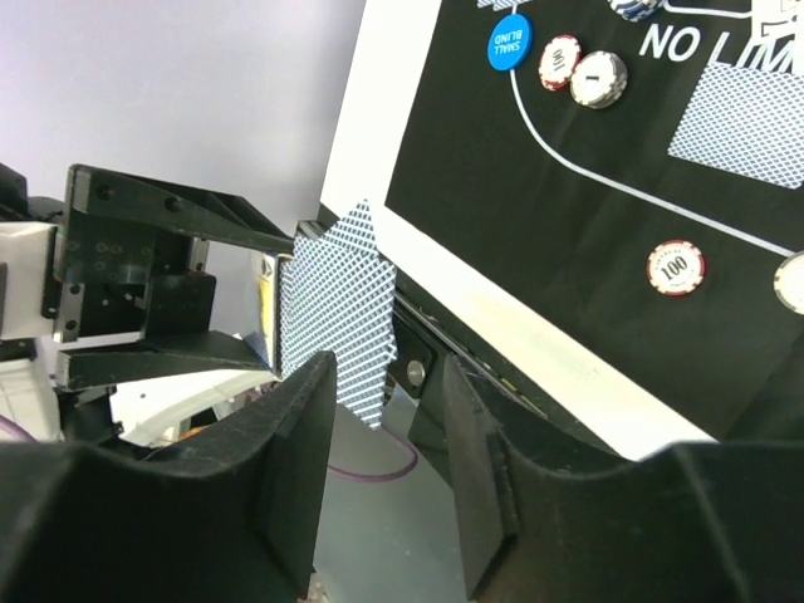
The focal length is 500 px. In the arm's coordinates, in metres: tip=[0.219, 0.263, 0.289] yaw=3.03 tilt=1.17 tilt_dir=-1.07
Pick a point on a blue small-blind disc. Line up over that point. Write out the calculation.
Blue small-blind disc: pixel (508, 42)
Spot straight below the gripper: (745, 325)
Error right in the image ≈ -0.194 m
Error up in the image ≈ 0.259 m
Image right, in the arm's axes = (cos(yaw), sin(yaw)) = (cos(3.03), sin(3.03)) = (-0.994, 0.111)
Image up, in the arm's axes = (-sin(yaw), cos(yaw)) = (-0.111, -0.994)
Move = error right · image right + error up · image up = -0.194 · (-0.994, 0.111) + 0.259 · (-0.111, -0.994) = (0.164, -0.279) m
Target = tip + move = (0.219, 0.263) + (0.164, -0.279) = (0.383, -0.016) m
Distance to move = √(0.164² + (-0.279)²) = 0.324 m
Lined up before the move (within 0.02 m)? 0.324 ≥ 0.02, so no
